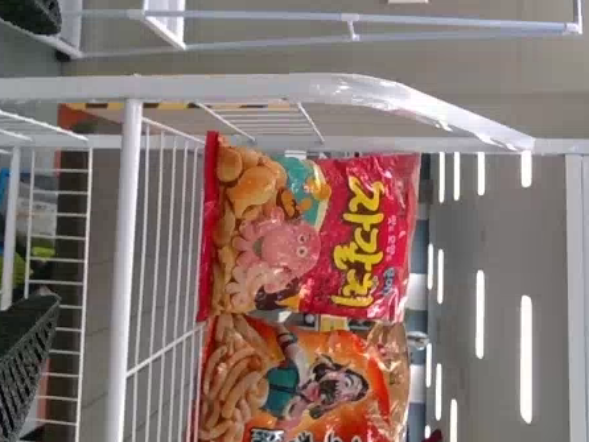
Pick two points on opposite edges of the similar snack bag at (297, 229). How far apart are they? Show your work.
True size ≈ 20.4 cm
Edge pixels: (203, 226), (410, 234)
Apparent size = √((410 - 203)² + (234 - 226)²) = 207 px
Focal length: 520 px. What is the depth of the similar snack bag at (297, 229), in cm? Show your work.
Depth = focal length · true size / apparent size = 520 · 20.4 / 207 = 51.2 cm
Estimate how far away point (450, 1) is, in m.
1.56
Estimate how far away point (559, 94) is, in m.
1.47
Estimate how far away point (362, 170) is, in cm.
49.8
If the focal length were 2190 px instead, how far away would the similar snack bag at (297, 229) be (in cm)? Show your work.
Depth = focal length · true size / apparent size = 2190 · 20.4 / 207 = 215.8 cm
